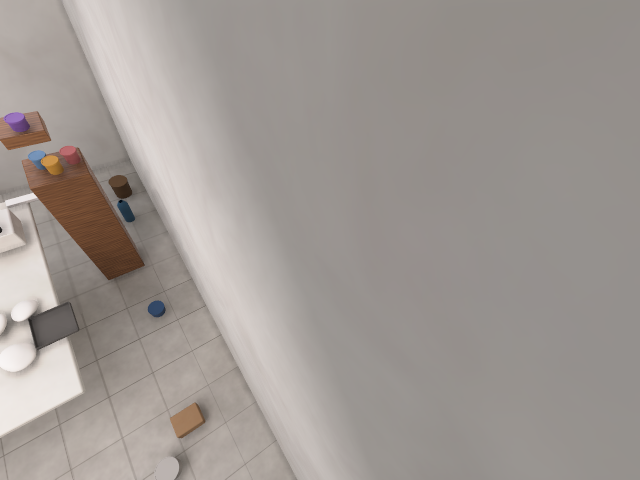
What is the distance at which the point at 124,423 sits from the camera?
7.085 ft

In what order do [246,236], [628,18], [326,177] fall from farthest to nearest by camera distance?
[246,236] → [326,177] → [628,18]

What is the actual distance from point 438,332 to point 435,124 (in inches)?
6.09

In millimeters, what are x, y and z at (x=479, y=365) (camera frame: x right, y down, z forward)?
(112, 88, 219)

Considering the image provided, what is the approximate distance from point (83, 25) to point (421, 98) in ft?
7.267

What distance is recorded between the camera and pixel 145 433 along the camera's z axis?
7.045ft

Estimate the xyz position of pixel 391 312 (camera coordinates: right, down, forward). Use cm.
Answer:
(6.5, 6.6, 28.5)

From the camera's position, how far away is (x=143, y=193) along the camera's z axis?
3.265 meters

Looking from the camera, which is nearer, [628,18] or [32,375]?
[628,18]

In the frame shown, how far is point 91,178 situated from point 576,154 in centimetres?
237.2

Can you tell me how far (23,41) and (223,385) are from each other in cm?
295.9

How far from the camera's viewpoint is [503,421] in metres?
0.221

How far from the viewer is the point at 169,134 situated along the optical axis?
851 millimetres

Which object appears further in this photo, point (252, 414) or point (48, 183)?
point (252, 414)

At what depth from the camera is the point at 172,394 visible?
90.62 inches

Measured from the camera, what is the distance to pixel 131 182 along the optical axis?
130.66 inches

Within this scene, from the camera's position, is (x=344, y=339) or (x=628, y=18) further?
(x=344, y=339)

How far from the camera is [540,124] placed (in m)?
0.130

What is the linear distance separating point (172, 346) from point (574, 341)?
278.4 cm

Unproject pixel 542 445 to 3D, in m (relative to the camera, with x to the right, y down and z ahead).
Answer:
(0.143, 0.132, 0.200)

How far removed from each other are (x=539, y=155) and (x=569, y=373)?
0.117 metres

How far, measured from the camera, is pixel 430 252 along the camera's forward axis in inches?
8.40

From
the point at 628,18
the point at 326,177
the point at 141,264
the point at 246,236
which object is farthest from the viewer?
the point at 141,264
